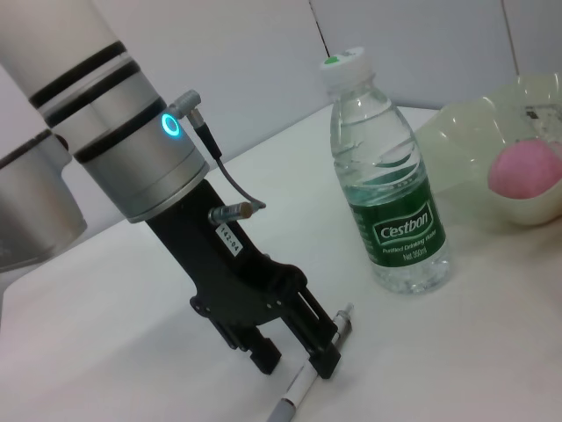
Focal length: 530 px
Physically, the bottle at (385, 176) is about 7 inches in length.
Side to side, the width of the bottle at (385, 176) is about 2 inches.
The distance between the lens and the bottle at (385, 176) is 14 inches.
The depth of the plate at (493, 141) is 20 inches.
